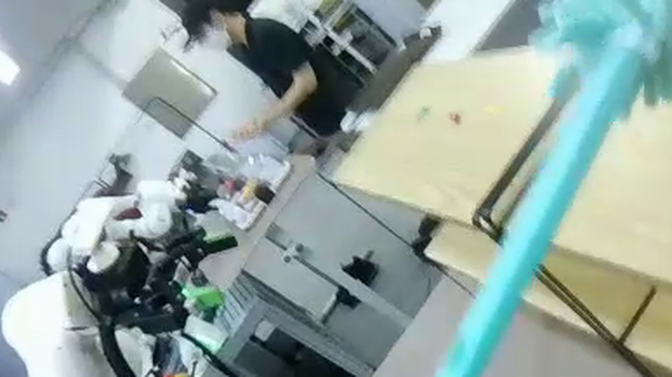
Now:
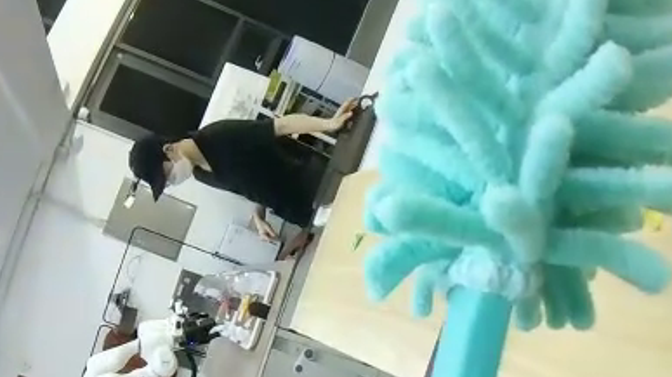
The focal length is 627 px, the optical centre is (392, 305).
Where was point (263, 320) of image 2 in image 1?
[265, 205]
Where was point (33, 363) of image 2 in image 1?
[17, 202]
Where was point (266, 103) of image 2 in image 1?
[317, 13]
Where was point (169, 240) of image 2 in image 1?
[182, 117]
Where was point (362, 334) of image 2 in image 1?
[411, 183]
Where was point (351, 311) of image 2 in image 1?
[403, 167]
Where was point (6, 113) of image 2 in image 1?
out of view
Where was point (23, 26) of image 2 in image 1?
out of view
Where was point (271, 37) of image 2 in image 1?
out of view
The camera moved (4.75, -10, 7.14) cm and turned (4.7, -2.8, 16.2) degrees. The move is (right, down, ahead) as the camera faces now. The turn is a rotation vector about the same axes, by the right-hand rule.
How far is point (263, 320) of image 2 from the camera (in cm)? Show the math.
In image 1: (265, 205)
Lens distortion: small
With the camera's turn undone = (265, 205) rotated by (-4.7, 2.8, -16.2) degrees = (282, 292)
Shift in y = 292 - 320 = -28 px
Pixels from centre = 292 - 305 = -13 px
Depth = (focal length * move down - pixels from centre * move ahead) / shift = (627 * (-10) - (-13) * 7.14) / (-28) = (-6270 - (-92.82)) / (-28) = -6177.18 / (-28) = 220.6 cm
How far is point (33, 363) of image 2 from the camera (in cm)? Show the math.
In image 1: (17, 202)
Lens distortion: too large to triangulate
Depth by eye: about 506.9 cm
